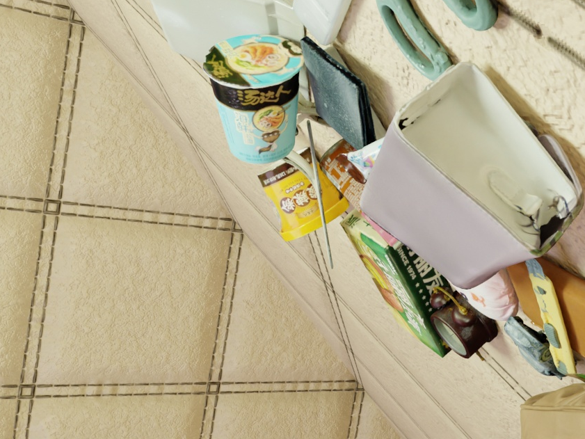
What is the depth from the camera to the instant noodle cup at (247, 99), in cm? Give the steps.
Edges: (253, 34), (253, 164)
Actual span parallel to the image plane ≈ 14.7 cm
Span in the image = 164 - 34 = 130 px
Focal length ≈ 640 px
Distance = focal length * actual span / span in the image = 640 * 14.7 / 130 = 72.4 cm
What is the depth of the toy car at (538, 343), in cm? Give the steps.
Edges: (516, 315), (560, 378)
Actual span parallel to the image plane ≈ 8.2 cm
Span in the image = sqrt((560 - 516)^2 + (378 - 315)^2) = 77 px
Distance = focal length * actual span / span in the image = 640 * 8.2 / 77 = 68.2 cm
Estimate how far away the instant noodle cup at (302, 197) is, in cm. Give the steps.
Edges: (280, 233), (348, 201)
Actual span parallel to the image plane ≈ 11.9 cm
Span in the image = sqrt((348 - 280)^2 + (233 - 201)^2) = 75 px
Distance = focal length * actual span / span in the image = 640 * 11.9 / 75 = 101.5 cm
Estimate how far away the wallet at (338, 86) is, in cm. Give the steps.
Edges: (302, 38), (375, 140)
Actual span parallel to the image plane ≈ 13.3 cm
Span in the image = sqrt((375 - 302)^2 + (140 - 38)^2) = 125 px
Distance = focal length * actual span / span in the image = 640 * 13.3 / 125 = 68.1 cm
